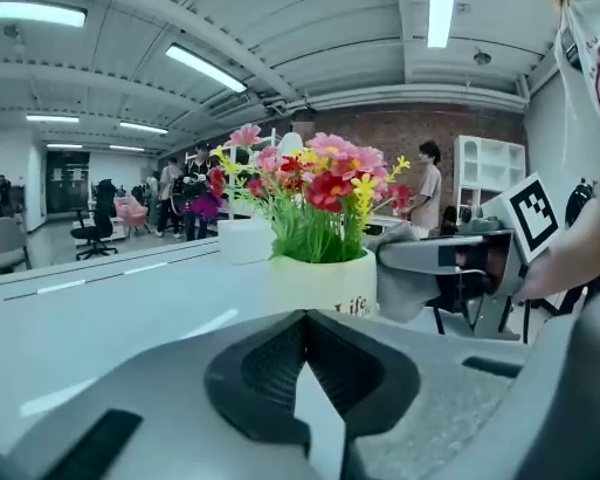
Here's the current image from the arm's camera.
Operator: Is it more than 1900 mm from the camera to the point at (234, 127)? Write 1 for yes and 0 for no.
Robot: 1
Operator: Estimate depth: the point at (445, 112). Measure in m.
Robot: 1.816 m
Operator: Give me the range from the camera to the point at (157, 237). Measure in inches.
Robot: 128.8 in
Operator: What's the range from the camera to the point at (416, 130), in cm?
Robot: 210.0 cm
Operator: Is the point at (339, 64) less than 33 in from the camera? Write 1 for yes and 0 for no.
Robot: 0
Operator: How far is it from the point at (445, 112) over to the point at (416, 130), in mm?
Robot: 566 mm
